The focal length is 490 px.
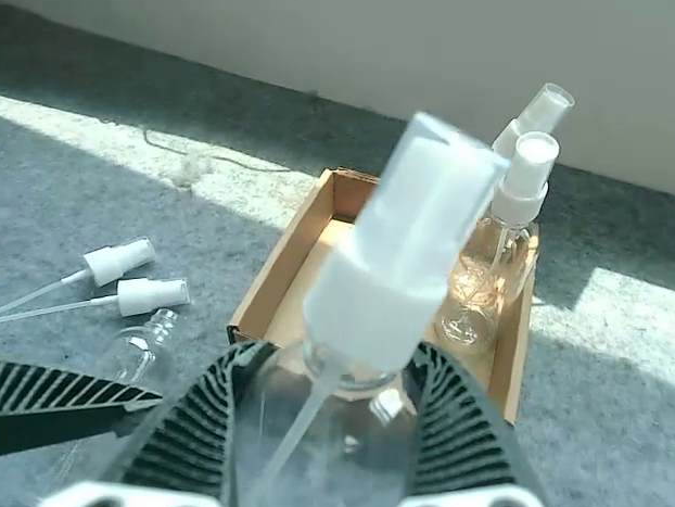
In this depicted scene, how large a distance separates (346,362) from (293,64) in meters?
0.458

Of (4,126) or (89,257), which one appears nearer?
(89,257)

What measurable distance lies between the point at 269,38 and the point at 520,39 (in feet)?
0.780

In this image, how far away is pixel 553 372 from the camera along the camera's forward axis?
0.969 ft

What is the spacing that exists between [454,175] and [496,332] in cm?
25.9

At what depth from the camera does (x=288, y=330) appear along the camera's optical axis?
30.8cm

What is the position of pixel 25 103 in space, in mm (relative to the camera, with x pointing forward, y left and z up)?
(478, 300, 144)

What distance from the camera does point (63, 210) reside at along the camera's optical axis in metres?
0.379

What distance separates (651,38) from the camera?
346 millimetres

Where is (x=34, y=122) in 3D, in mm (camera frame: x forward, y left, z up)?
(457, 278, 121)

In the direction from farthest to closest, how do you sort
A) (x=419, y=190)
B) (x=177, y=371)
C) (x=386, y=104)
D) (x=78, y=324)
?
(x=386, y=104)
(x=78, y=324)
(x=177, y=371)
(x=419, y=190)

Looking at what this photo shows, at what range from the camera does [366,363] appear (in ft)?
0.282

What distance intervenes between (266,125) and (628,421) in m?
0.372

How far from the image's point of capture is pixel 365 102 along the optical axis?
19.16 inches

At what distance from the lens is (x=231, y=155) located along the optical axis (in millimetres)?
432

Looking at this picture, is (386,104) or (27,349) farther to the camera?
(386,104)

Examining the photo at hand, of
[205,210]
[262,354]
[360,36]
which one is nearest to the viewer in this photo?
[262,354]

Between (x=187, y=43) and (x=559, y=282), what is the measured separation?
44.6 centimetres

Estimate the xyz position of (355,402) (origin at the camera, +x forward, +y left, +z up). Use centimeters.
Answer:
(9.0, -0.3, -2.7)

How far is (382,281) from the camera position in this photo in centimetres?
7.9

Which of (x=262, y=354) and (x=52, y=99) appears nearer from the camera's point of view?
(x=262, y=354)

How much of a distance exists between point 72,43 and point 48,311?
1.263 ft

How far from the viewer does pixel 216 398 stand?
3.75 inches
